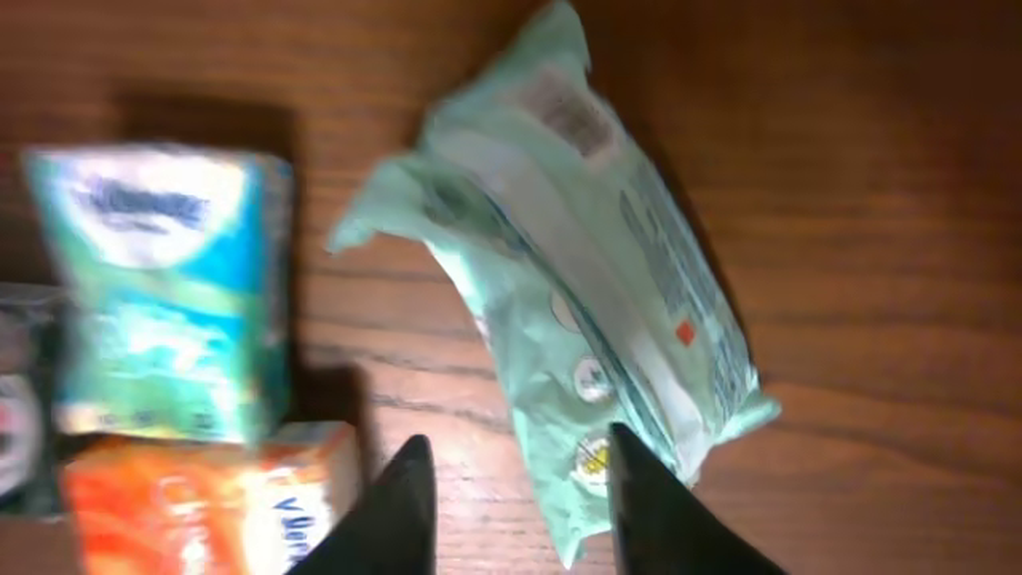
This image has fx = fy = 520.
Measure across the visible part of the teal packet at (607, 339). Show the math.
Physical span ≈ 12.2 cm
Endpoints: (436, 108), (700, 465)
Apparent span = √((700 − 436)² + (465 − 108)²) = 444 px
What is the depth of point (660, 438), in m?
0.14
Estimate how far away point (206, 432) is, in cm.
13.2
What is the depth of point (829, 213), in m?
0.15
